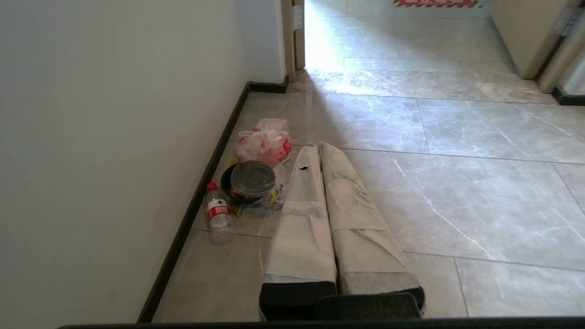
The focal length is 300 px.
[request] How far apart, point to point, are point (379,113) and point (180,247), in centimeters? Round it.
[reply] approximately 94 centimeters
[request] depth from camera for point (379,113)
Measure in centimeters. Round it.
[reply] approximately 128 centimeters
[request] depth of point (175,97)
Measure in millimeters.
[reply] approximately 794 millimeters
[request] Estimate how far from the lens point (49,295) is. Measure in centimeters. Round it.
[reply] approximately 47 centimeters
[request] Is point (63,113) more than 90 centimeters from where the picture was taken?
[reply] no
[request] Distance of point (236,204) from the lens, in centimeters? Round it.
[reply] approximately 94 centimeters
